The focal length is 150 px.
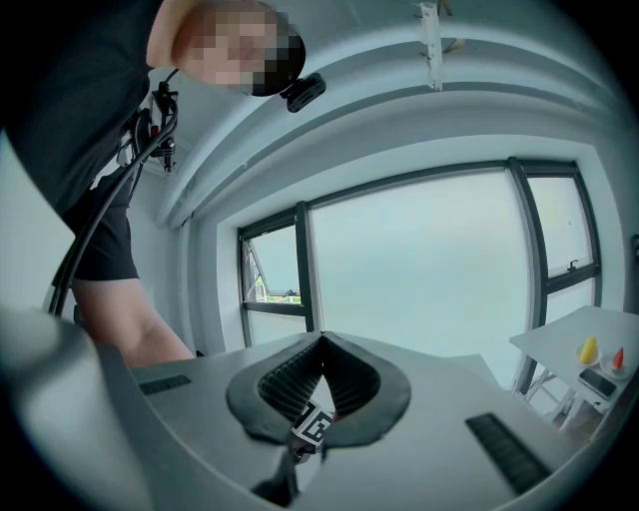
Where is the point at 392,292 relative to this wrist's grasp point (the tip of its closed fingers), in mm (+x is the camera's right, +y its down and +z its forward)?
(472, 197, 807)

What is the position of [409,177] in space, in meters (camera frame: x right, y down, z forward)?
(0.575, -0.505, 0.838)

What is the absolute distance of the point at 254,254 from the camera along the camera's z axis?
163.8cm

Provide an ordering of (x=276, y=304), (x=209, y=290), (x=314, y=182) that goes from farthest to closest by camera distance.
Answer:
(x=209, y=290) → (x=276, y=304) → (x=314, y=182)

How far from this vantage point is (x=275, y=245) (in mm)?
1478

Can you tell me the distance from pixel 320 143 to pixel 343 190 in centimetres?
36.0

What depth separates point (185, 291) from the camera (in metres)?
1.409

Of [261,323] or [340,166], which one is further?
[261,323]

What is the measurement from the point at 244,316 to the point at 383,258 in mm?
1494

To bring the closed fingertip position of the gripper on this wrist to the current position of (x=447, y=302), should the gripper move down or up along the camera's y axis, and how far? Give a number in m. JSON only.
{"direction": "down", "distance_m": 0.246}

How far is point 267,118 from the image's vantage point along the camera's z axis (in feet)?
2.031

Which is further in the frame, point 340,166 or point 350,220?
point 350,220

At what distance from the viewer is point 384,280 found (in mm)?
941

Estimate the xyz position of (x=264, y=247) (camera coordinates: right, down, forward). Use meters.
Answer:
(-0.616, -0.081, 1.558)

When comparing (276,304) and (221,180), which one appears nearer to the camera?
(221,180)

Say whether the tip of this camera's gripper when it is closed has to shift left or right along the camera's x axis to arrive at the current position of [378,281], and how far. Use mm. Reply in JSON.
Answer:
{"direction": "right", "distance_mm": 389}

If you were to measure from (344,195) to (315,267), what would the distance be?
590 millimetres

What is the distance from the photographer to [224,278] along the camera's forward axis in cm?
136.2

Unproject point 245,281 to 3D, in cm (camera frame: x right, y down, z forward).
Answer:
(-83.3, 29.9, 153.0)

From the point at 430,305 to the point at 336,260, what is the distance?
2.306 feet

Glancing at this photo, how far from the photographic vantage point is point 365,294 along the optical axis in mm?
995

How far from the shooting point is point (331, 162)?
78.2 cm

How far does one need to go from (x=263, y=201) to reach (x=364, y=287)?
38.59 inches

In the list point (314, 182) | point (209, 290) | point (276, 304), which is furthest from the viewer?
point (209, 290)

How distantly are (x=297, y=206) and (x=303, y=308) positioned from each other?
826 millimetres

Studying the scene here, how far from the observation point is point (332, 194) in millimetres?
1084

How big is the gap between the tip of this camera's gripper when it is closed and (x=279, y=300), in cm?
163.3
